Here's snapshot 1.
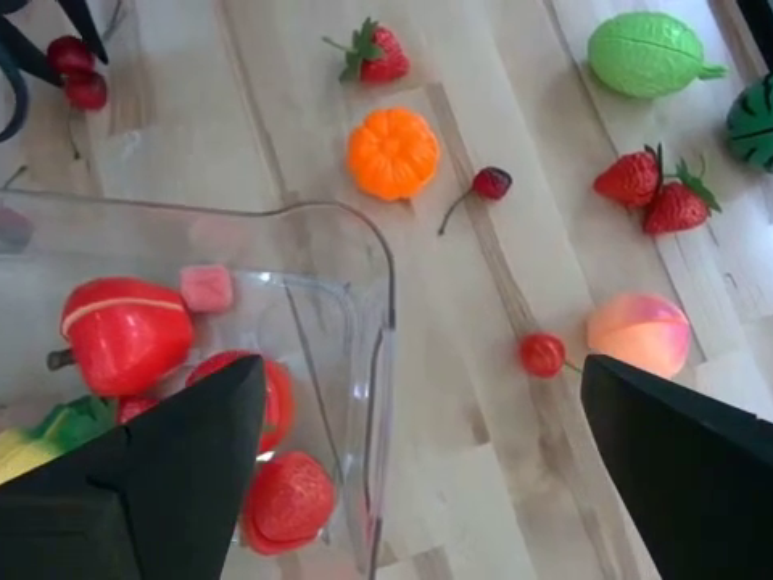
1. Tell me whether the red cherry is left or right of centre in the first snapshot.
left
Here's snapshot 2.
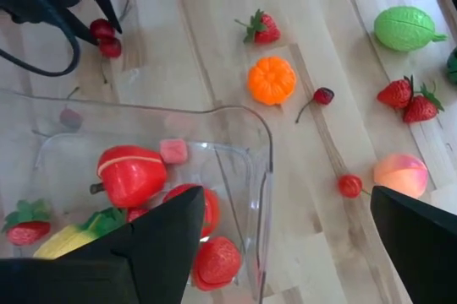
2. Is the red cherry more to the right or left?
left
